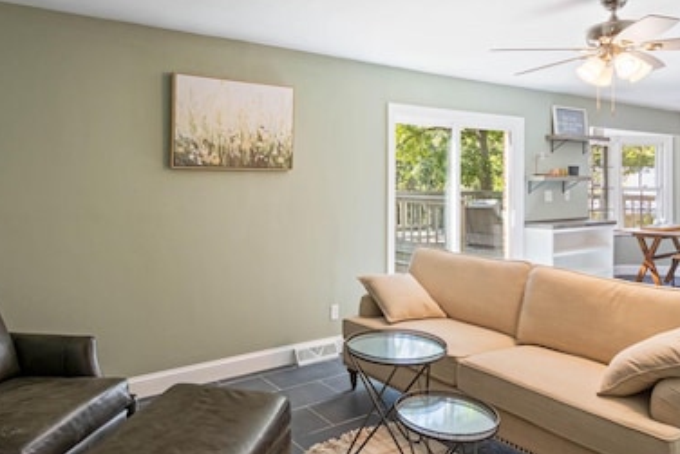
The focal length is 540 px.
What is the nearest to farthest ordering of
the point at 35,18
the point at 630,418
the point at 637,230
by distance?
the point at 630,418 → the point at 35,18 → the point at 637,230

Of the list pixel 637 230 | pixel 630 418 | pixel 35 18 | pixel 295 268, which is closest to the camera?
pixel 630 418

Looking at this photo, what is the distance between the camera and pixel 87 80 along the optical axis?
310 cm

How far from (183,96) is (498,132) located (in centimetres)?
345

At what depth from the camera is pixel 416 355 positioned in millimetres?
2762

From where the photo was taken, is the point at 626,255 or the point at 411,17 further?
the point at 626,255

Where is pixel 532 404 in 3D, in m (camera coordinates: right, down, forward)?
(0.84, 0.77, 2.53)

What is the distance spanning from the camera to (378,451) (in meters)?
2.87

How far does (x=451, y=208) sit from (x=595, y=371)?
9.00 feet

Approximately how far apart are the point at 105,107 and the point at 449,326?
2.50 meters

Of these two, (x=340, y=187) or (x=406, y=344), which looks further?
(x=340, y=187)

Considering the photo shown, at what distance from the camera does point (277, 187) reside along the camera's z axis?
156 inches

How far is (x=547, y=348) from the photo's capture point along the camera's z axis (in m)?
3.10

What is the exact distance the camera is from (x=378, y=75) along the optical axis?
14.8ft

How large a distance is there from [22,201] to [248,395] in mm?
1726

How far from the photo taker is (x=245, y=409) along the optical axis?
7.46 feet

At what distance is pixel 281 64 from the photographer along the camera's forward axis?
153 inches

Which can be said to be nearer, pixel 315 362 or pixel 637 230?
pixel 315 362

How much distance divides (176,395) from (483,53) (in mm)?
3239

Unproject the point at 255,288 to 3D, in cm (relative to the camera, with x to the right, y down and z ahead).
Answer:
(-61, 43, 392)

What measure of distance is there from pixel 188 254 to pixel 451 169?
277cm

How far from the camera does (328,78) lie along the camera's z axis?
418 centimetres

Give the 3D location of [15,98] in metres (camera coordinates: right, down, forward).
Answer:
(-1.82, -0.72, 2.88)
